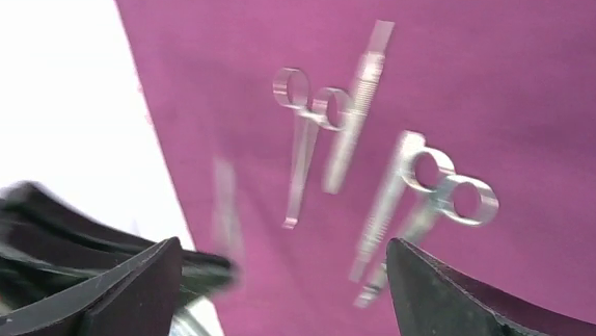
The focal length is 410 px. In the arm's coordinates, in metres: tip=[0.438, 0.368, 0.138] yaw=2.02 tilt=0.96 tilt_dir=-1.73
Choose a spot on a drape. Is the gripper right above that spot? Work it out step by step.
Drape: at (486, 35)
Spot straight below the gripper: (451, 179)
Error right in the image ≈ 0.008 m
Error up in the image ≈ 0.072 m
Image right, in the arm's axes = (cos(yaw), sin(yaw)) = (cos(2.02), sin(2.02)) = (-0.434, 0.901)
Image up, in the arm's axes = (-sin(yaw), cos(yaw)) = (-0.901, -0.434)
Move = error right × image right + error up × image up = 0.008 × (-0.434, 0.901) + 0.072 × (-0.901, -0.434) = (-0.068, -0.024) m
Goal = tip + move = (0.438, 0.368) + (-0.068, -0.024) = (0.370, 0.344) m
Distance to move = √((-0.068)² + (-0.024)²) = 0.072 m
Lined up (within 0.02 m)? 0.072 ≥ 0.02, so no
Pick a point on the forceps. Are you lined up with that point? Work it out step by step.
Forceps: at (304, 140)
Spot straight below the gripper: (451, 179)
Error right in the image ≈ -0.114 m
Error up in the image ≈ 0.000 m
Image right, in the arm's axes = (cos(yaw), sin(yaw)) = (cos(2.02), sin(2.02)) = (-0.434, 0.901)
Image up, in the arm's axes = (-sin(yaw), cos(yaw)) = (-0.901, -0.434)
Move = error right × image right + error up × image up = -0.114 × (-0.434, 0.901) + 0.000 × (-0.901, -0.434) = (0.049, -0.103) m
Goal = tip + move = (0.438, 0.368) + (0.049, -0.103) = (0.487, 0.265) m
Distance to move = √(0.049² + (-0.103)²) = 0.114 m
Lined up (within 0.02 m)? 0.114 ≥ 0.02, so no
